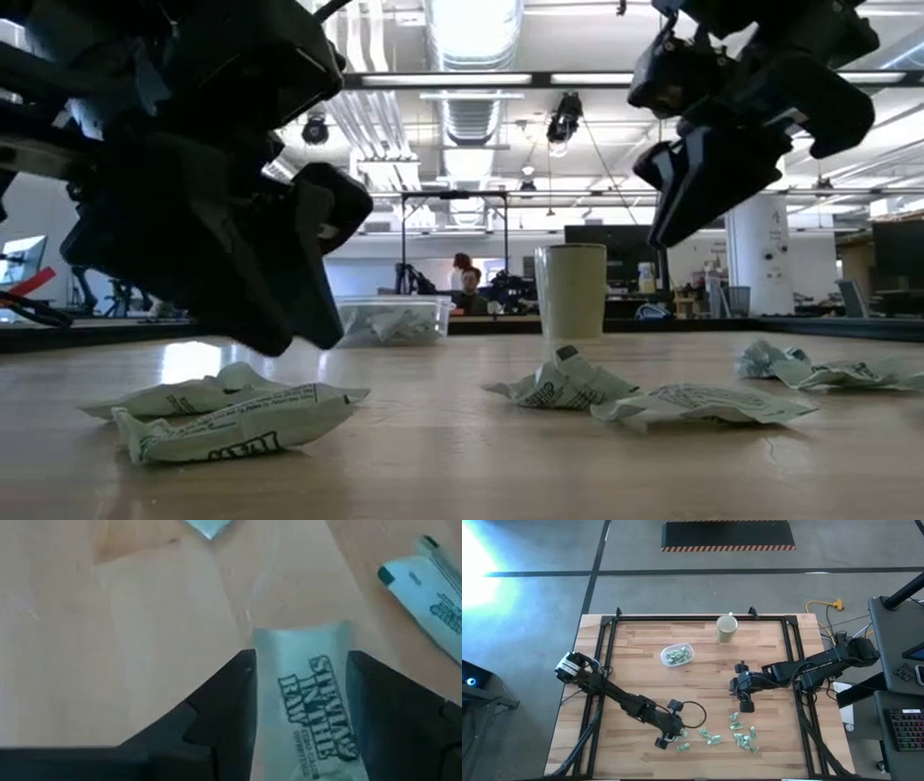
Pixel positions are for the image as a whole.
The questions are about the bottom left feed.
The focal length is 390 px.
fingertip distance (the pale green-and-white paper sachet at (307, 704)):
2.0 centimeters.
